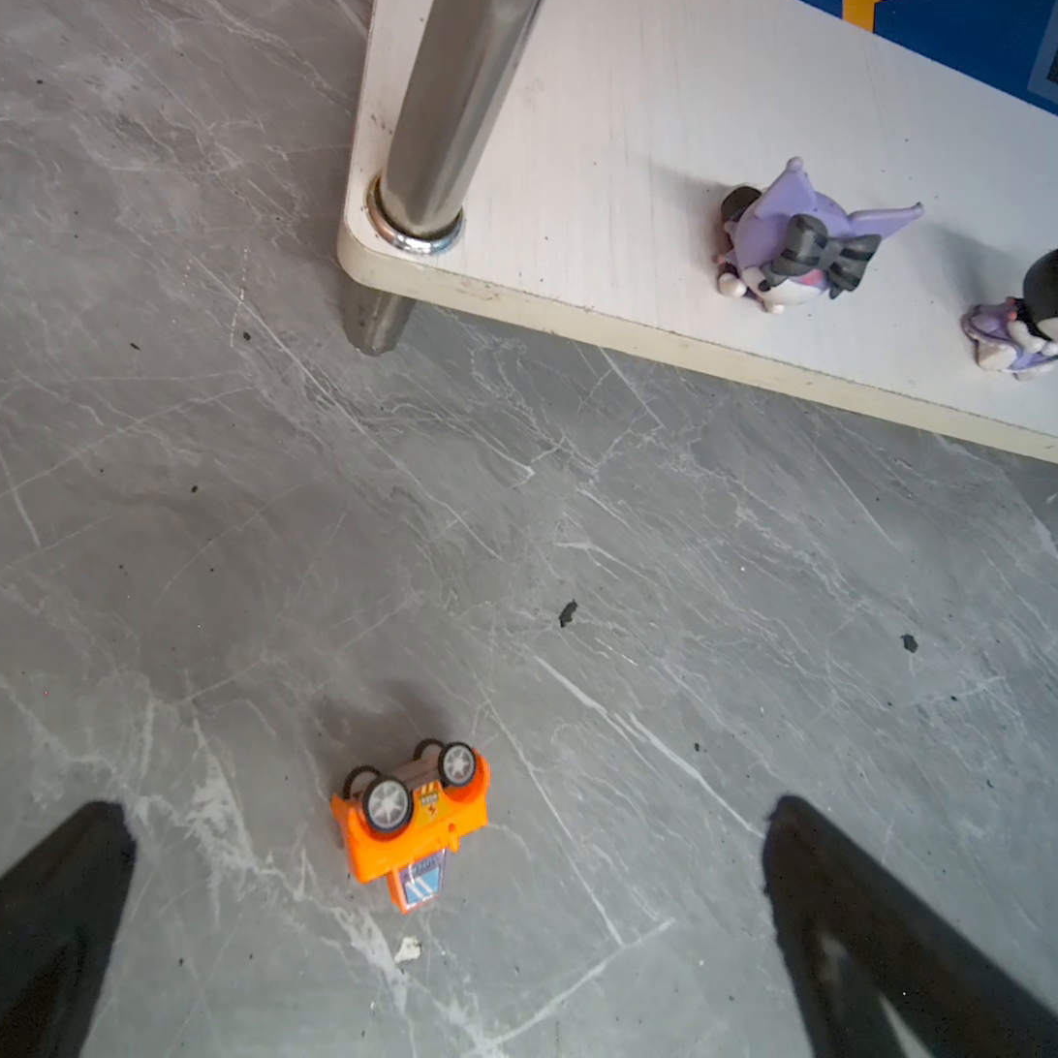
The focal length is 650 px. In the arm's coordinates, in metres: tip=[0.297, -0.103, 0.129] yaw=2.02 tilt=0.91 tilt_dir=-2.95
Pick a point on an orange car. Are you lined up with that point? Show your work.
Orange car: pixel (412, 817)
Going straight down, the gripper lands at: (316, 797)
Gap right in the picture ~ 0.022 m
Gap up in the picture ~ -0.004 m
Picture right, in the arm's axes = (cos(yaw), sin(yaw)) = (cos(2.02), sin(2.02)) = (-0.434, 0.901)
Picture up, in the arm's axes = (-sin(yaw), cos(yaw)) = (-0.901, -0.434)
Move = gap right * picture right + gap up * picture up = 0.022 * (-0.434, 0.901) + (-0.004) * (-0.901, -0.434) = (-0.006, 0.022) m
Target = tip + move = (0.297, -0.103) + (-0.006, 0.022) = (0.291, -0.081) m
Length of the move = sqrt((-0.006)**2 + 0.022**2) = 0.023 m
Lined up (within 0.02 m)? 0.023 >= 0.02, so no
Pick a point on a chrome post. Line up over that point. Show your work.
Chrome post: pixel (475, 46)
Going straight down, the gripper lands at: (316, 797)
Gap right in the picture ~ 0.002 m
Gap up in the picture ~ 0.133 m
Picture right, in the arm's axes = (cos(yaw), sin(yaw)) = (cos(2.02), sin(2.02)) = (-0.434, 0.901)
Picture up, in the arm's axes = (-sin(yaw), cos(yaw)) = (-0.901, -0.434)
Move = gap right * picture right + gap up * picture up = 0.002 * (-0.434, 0.901) + 0.133 * (-0.901, -0.434) = (-0.121, -0.056) m
Target = tip + move = (0.297, -0.103) + (-0.121, -0.056) = (0.176, -0.159) m
Length of the move = sqrt((-0.121)**2 + (-0.056)**2) = 0.133 m
Lined up before the move (within 0.02 m)? 0.133 >= 0.02, so no
